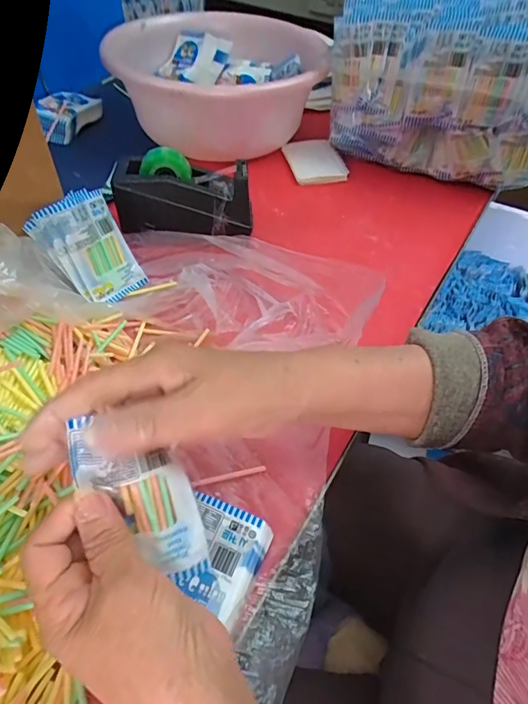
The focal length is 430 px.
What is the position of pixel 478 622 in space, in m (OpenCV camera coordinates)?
(0.180, 0.226, 0.356)

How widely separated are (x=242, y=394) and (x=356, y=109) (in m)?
0.574

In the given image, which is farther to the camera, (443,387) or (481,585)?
(481,585)

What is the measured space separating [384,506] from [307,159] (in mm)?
503

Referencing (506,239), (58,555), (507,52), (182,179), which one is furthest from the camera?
(506,239)

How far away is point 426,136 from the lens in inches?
24.53

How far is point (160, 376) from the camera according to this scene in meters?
0.217

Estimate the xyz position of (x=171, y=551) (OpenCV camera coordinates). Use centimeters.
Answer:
(-5.0, 10.7, 22.9)

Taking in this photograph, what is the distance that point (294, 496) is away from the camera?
0.321m

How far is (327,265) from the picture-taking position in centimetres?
40.7

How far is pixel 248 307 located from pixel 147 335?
104 millimetres

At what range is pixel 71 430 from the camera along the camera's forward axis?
22.3 centimetres

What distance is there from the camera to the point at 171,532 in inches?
9.08

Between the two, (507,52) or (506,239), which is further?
(506,239)

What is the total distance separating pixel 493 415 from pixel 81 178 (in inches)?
23.48

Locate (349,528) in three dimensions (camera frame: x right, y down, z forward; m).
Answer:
(0.084, 0.174, 0.419)

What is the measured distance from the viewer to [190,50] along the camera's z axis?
0.686m

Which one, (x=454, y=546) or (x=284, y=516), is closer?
(x=284, y=516)

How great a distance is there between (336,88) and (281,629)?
659 millimetres

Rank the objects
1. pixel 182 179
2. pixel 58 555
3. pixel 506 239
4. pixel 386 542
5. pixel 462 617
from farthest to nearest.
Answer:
pixel 506 239
pixel 182 179
pixel 386 542
pixel 462 617
pixel 58 555

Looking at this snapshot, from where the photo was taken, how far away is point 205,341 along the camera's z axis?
0.404 metres

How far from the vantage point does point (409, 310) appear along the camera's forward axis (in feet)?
1.534

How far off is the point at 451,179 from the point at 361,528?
533 mm
